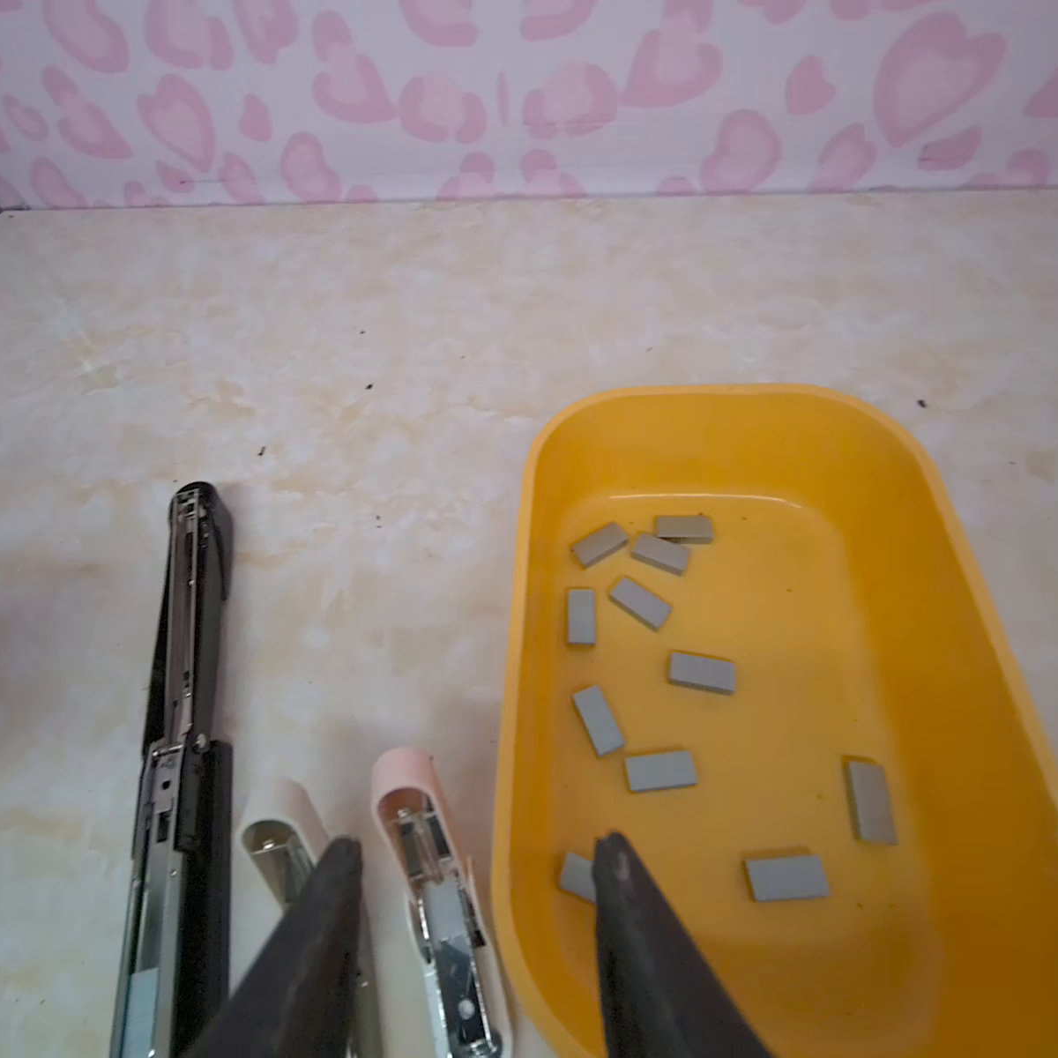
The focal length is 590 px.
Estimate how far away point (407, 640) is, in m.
0.299
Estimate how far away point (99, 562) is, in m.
0.353
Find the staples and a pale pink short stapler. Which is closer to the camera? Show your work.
Staples: pixel (702, 671), depth ≈ 26.1 cm
Pale pink short stapler: pixel (424, 871), depth ≈ 21.5 cm
Compare the depths: 21.5 < 26.1
Answer: pale pink short stapler
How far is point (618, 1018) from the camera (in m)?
0.071
